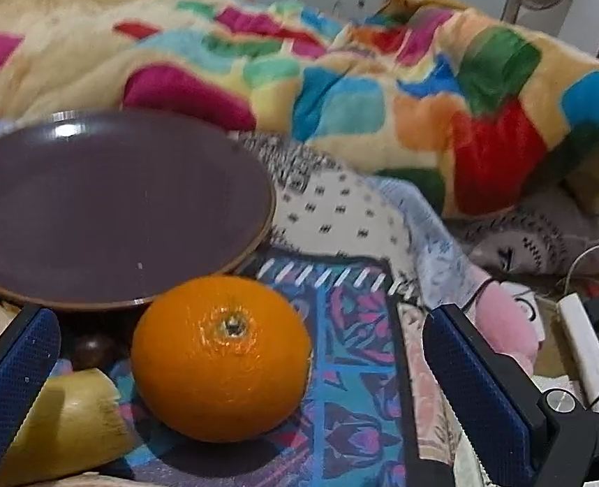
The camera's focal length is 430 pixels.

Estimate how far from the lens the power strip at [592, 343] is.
432 millimetres.
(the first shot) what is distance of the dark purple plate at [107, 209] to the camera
225 millimetres.
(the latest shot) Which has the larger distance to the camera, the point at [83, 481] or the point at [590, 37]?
The point at [590, 37].
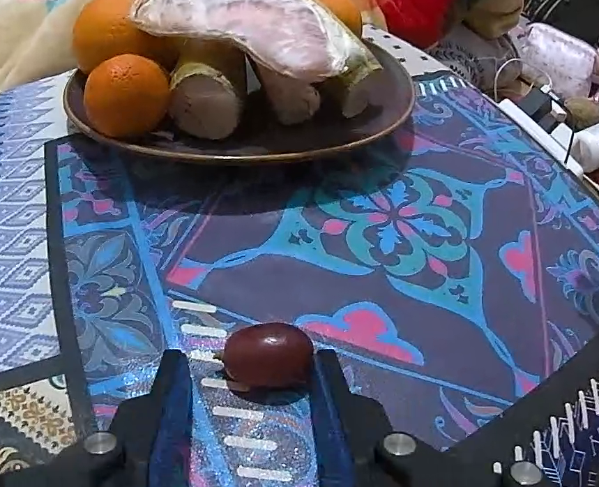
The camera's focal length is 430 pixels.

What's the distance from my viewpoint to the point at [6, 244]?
150 millimetres.
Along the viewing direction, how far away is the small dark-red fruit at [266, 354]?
116 millimetres.
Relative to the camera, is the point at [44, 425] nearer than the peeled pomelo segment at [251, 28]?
Yes.
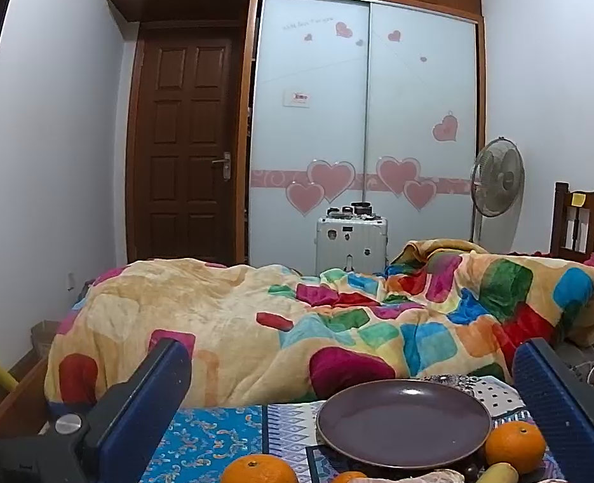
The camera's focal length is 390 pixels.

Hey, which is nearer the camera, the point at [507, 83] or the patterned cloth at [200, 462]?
The patterned cloth at [200, 462].
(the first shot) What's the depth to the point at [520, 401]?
76 millimetres.
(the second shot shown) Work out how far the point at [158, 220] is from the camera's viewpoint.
166 millimetres.
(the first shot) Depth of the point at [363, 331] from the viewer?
198 millimetres.
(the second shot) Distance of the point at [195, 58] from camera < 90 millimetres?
No.
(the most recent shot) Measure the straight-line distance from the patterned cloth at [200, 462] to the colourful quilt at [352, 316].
596 millimetres.
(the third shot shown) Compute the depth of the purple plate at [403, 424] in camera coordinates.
406 millimetres.
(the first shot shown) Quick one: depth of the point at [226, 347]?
130 millimetres.
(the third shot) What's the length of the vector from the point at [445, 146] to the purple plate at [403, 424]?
2212 millimetres.
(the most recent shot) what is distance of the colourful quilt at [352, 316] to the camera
898 millimetres.
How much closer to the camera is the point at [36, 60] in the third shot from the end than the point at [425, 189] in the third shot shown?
1862 millimetres.
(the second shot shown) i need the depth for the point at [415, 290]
155 millimetres.
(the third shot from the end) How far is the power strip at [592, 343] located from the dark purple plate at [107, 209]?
534 millimetres.
